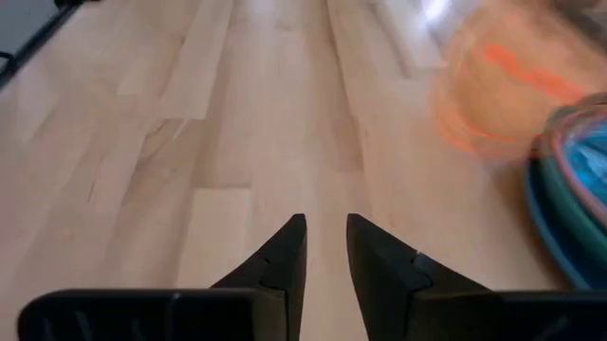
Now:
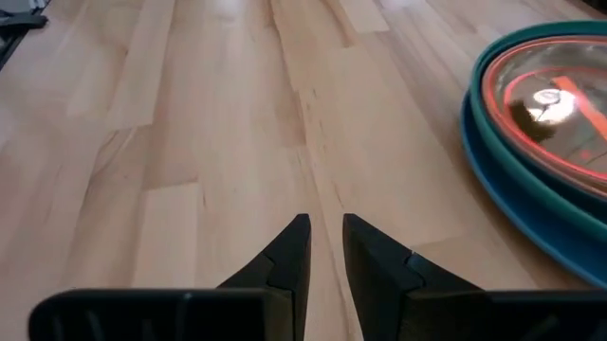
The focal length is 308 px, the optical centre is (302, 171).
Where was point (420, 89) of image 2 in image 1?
[478, 135]
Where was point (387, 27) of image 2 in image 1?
[445, 66]
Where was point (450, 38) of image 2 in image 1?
[507, 89]
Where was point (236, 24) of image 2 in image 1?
[296, 34]
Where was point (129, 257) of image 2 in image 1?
[172, 258]
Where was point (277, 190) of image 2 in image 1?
[333, 214]
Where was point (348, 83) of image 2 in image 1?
[407, 115]
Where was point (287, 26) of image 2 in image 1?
[347, 47]
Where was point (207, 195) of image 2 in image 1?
[259, 206]
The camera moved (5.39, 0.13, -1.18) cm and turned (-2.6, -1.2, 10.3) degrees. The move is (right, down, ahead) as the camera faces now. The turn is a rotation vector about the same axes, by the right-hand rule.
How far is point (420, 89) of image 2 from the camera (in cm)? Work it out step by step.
Match in image 1: (478, 135)
Lens distortion: small
Without the rotation = (478, 135) rotated by (2.6, 1.2, -10.3) degrees = (477, 88)
Disparity in x = 477 − 420 = 57 px
Pixels from centre = 477 − 302 = 175 px
Depth = (focal length × move right − pixels from centre × move ahead) / disparity = (308 × 5.39 − 175 × (-1.18)) / 57 = (1660.12 − (-206.5)) / 57 = 1866.62 / 57 = 32.7 cm
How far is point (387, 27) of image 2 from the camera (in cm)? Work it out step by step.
Match in image 1: (445, 66)
Lens distortion: small
Without the rotation = (445, 66) rotated by (2.6, 1.2, -10.3) degrees = (433, 24)
Disparity in x = 433 − 387 = 46 px
Pixels from centre = 433 − 302 = 131 px
Depth = (focal length × move right − pixels from centre × move ahead) / disparity = (308 × 5.39 − 131 × (-1.18)) / 46 = (1660.12 − (-154.58)) / 46 = 1814.7 / 46 = 39.5 cm
